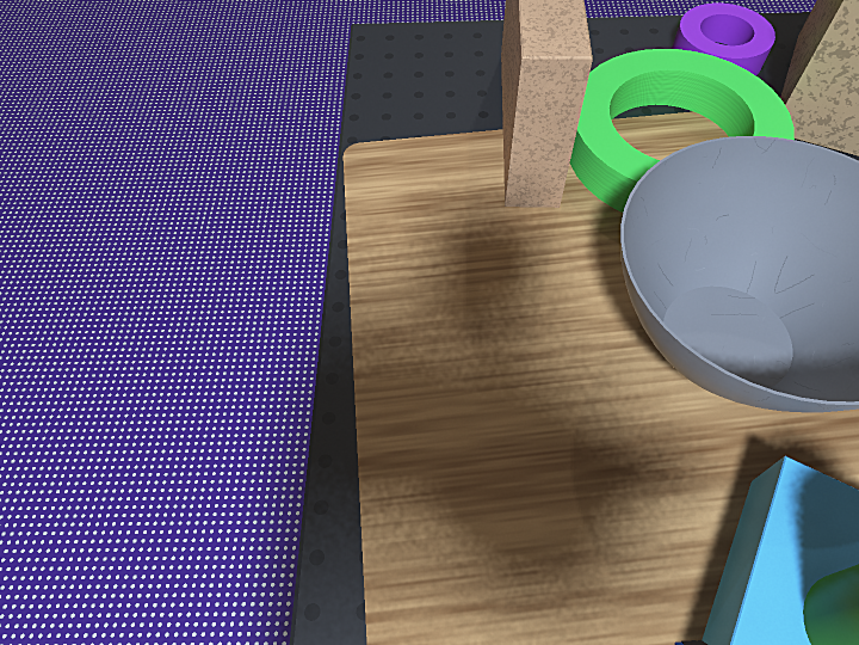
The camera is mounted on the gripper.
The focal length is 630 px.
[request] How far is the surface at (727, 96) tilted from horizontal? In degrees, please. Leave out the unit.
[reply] 89
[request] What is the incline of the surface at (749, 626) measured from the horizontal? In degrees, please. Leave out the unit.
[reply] 0
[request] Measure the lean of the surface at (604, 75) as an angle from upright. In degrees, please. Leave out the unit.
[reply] 90
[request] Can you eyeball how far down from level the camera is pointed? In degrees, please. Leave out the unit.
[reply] 58
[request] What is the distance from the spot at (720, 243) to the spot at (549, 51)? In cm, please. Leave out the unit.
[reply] 12.0
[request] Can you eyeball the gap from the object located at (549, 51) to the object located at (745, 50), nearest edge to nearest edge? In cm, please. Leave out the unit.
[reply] 8.0
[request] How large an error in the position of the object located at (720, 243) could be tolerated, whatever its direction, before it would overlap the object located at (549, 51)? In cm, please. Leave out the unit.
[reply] 4.4
